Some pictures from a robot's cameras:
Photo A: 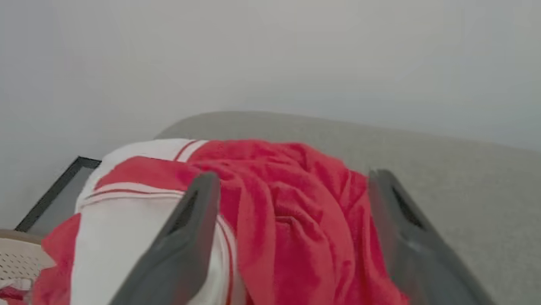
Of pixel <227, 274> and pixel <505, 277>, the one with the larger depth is pixel <505, 277>.
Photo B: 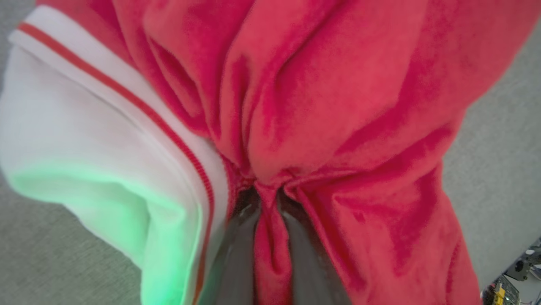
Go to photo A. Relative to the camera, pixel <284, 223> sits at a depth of 22 cm.
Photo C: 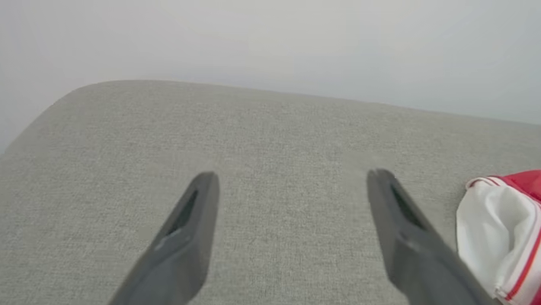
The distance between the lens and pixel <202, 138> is 39 cm.
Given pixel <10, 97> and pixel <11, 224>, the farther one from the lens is pixel <10, 97>.
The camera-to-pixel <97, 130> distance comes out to 40 cm.
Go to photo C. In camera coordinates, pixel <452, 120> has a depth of 43 cm.
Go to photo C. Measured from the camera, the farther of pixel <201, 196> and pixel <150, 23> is pixel <150, 23>.
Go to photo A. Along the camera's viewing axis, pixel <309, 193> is 25 cm out.
